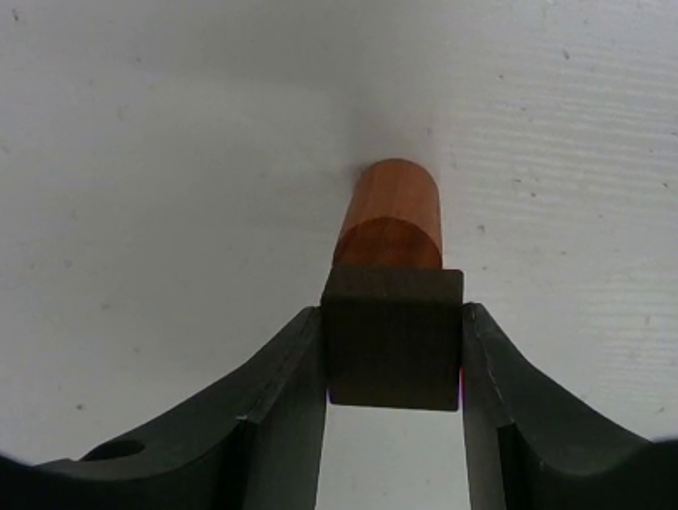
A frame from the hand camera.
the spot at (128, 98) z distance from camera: 22.2 cm
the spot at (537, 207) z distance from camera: 22.2 cm
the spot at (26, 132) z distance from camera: 23.1 cm
